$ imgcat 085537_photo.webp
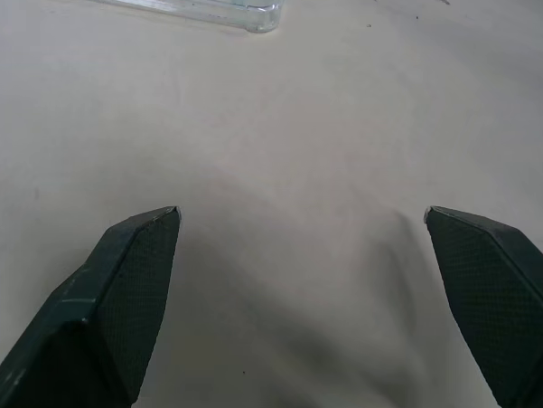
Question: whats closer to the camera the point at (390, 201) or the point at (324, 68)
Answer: point at (390, 201)

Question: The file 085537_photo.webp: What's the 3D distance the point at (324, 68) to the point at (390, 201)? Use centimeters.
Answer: 7

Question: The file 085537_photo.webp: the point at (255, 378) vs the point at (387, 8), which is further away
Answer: point at (387, 8)

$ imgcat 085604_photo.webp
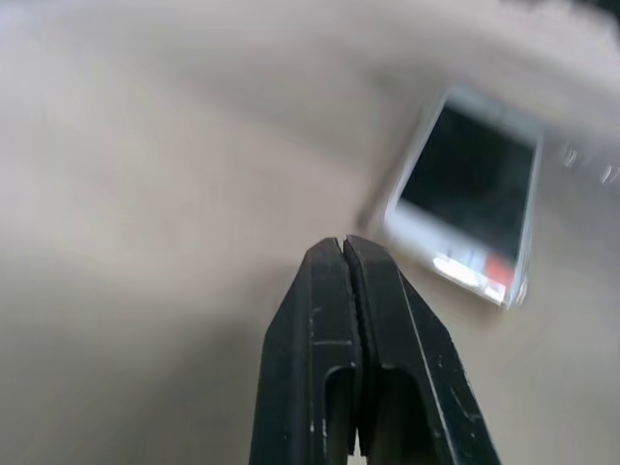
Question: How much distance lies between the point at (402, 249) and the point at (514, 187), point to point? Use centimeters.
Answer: 7

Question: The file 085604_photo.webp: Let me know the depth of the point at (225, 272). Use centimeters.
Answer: 10

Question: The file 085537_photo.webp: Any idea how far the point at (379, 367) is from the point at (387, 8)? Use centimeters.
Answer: 16

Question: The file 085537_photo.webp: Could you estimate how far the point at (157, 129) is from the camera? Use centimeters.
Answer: 13

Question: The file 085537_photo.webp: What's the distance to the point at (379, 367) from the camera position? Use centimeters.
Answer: 9

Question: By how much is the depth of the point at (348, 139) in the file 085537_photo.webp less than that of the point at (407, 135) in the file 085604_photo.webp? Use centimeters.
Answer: 4

